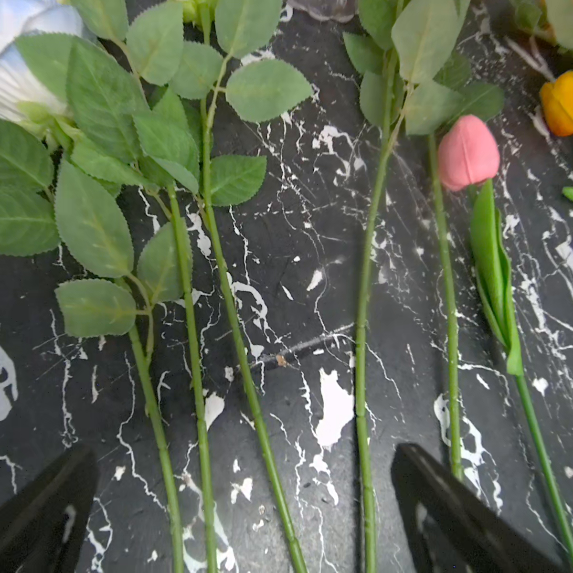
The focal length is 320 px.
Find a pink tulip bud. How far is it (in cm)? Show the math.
Pixel: (469, 152)
Edges: (455, 123), (476, 183)
Size in pixels = sqrt((476 - 455)^2 + (183 - 123)^2) = 64 px
Real size: about 4.1 cm
Depth = focal length * real size / size in pixels = 320 * 4.1 / 64 = 20.5 cm
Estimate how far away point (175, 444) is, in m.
0.178
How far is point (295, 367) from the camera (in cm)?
19.6
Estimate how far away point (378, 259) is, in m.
0.220
